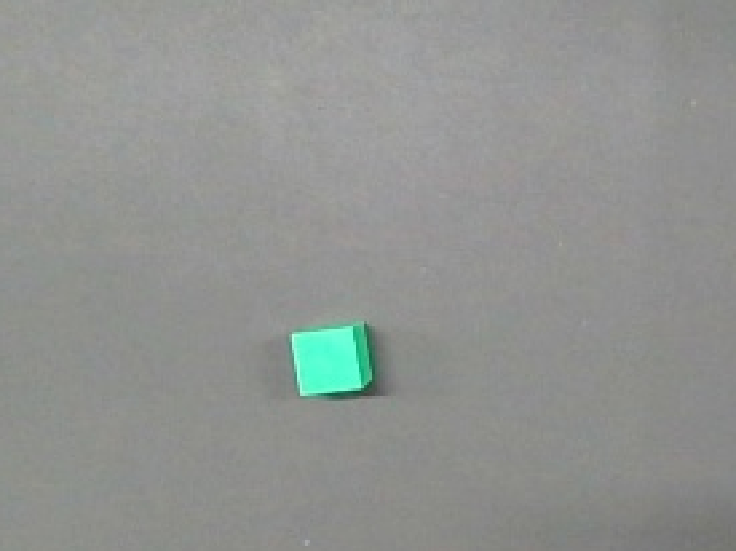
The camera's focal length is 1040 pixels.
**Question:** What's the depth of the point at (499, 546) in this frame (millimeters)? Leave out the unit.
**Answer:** 603

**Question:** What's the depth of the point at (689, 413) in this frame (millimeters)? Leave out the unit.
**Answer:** 579

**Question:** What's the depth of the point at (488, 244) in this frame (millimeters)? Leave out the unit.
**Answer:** 597

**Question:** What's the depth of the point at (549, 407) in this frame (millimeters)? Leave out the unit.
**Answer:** 594

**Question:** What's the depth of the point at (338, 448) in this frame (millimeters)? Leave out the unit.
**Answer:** 619

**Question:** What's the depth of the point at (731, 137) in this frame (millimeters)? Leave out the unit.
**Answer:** 569

